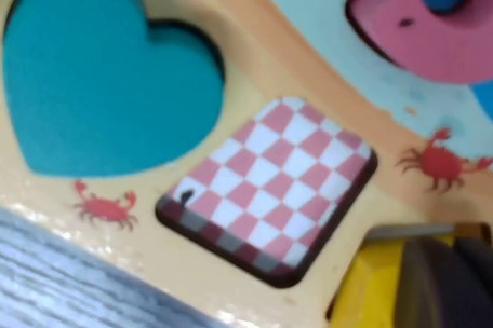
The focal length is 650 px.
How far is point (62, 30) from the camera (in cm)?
9.1
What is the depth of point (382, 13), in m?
0.093
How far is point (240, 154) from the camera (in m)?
0.113
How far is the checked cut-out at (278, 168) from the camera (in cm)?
12.0
